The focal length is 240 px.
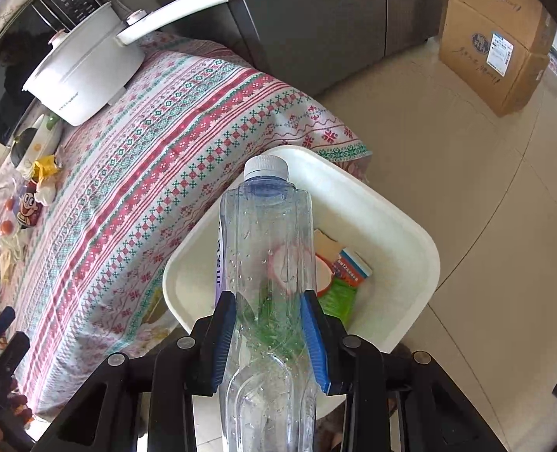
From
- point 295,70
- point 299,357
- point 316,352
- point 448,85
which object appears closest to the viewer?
point 316,352

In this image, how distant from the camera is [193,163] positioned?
0.687ft

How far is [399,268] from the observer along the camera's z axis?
25.5cm

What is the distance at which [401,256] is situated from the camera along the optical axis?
0.235 metres

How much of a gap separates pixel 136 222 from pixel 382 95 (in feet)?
2.176

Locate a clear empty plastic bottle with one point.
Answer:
[267, 243]

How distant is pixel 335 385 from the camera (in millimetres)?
62

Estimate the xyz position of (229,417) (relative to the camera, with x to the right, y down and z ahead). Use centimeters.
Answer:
(-2.5, 10.2, 9.6)

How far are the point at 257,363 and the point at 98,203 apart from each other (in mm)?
269

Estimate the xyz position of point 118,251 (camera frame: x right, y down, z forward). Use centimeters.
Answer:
(-15.9, 2.4, 20.0)

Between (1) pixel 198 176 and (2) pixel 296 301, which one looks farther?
(1) pixel 198 176

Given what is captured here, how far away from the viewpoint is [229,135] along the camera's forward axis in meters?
0.212

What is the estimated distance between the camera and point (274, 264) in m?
0.121

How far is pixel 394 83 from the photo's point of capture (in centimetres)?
56.2

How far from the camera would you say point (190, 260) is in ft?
0.836

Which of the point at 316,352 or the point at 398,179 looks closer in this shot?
the point at 316,352

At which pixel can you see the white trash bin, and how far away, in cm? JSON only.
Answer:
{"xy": [403, 228], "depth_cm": 20.3}

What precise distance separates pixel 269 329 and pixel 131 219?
18.3 centimetres

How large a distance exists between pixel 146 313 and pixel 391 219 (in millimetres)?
312
